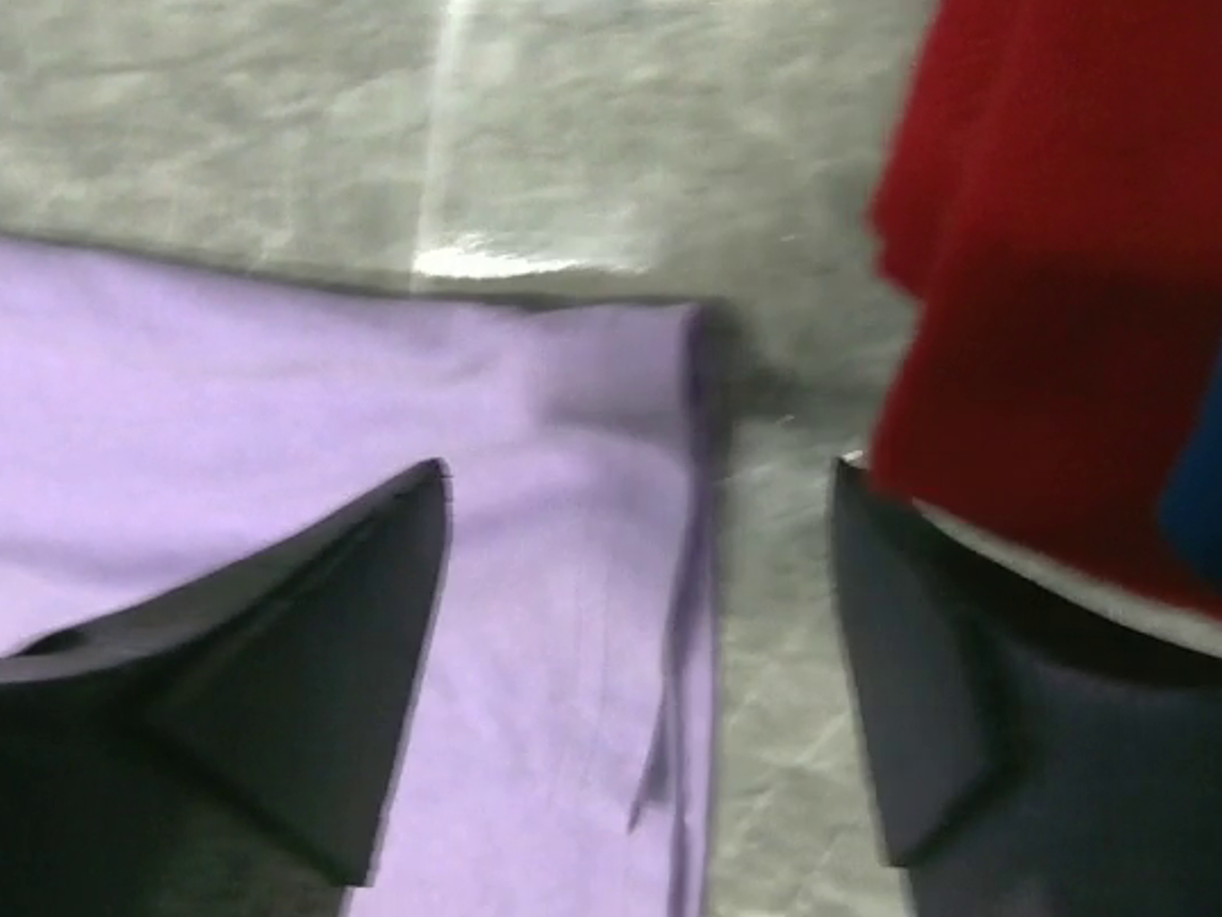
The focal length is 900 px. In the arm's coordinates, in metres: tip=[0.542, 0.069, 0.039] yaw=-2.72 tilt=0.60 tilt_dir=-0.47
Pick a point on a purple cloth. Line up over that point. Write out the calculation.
Purple cloth: pixel (135, 422)
Spot straight below the gripper: (679, 434)
Offset right in the picture ≈ -0.155 m
Offset up in the picture ≈ -0.029 m
Picture right, in the arm's axes = (cos(yaw), sin(yaw)) = (cos(-2.72), sin(-2.72)) = (-0.912, -0.409)
Picture up, in the arm's axes = (-sin(yaw), cos(yaw)) = (0.409, -0.912)
Move = offset right · picture right + offset up · picture up = -0.155 · (-0.912, -0.409) + (-0.029) · (0.409, -0.912) = (0.129, 0.090) m
New position = tip + move = (0.542, 0.069) + (0.129, 0.090) = (0.671, 0.159) m
Distance to move = √(0.129² + 0.090²) = 0.157 m
Lined up before moving (within 0.02 m)? 0.157 ≥ 0.02, so no
